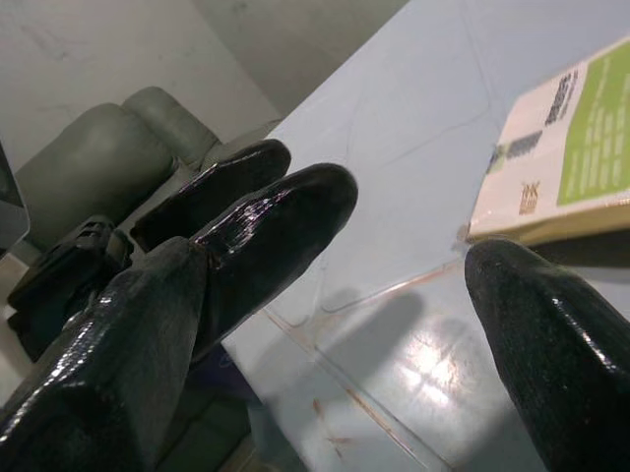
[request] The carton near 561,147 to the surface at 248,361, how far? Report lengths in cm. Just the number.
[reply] 17.5
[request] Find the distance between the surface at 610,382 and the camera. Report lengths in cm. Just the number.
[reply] 5.7
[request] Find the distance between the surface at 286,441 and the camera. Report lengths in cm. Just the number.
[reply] 16.1
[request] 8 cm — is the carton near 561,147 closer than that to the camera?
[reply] no
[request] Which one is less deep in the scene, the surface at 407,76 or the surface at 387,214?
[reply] surface at 387,214
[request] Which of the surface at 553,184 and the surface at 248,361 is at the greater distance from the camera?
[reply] surface at 248,361
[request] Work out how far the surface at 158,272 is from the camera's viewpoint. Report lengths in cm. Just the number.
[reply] 7.5
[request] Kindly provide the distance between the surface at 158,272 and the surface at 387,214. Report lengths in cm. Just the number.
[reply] 17.0
